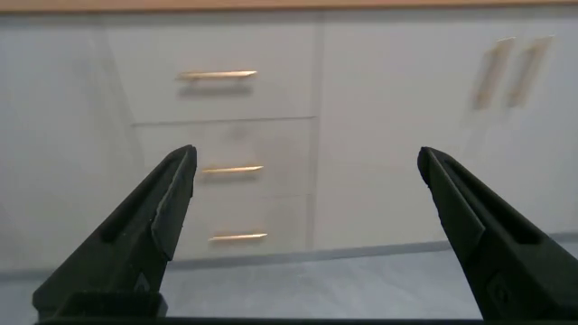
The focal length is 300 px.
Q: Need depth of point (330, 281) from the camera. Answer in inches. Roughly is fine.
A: 38 inches
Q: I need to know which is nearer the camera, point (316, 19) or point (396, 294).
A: point (316, 19)
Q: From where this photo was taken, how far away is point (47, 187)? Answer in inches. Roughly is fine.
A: 29 inches
